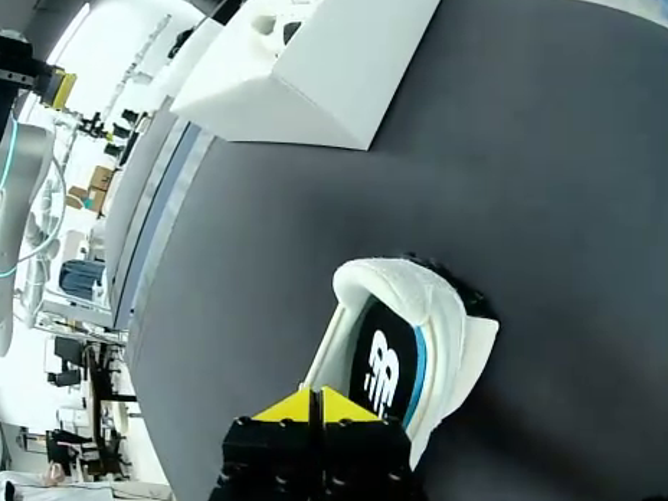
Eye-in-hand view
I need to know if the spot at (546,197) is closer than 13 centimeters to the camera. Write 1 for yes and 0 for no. 0
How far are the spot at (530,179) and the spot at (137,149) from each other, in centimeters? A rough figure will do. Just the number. 221
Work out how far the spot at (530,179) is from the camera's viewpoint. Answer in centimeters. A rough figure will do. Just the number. 20
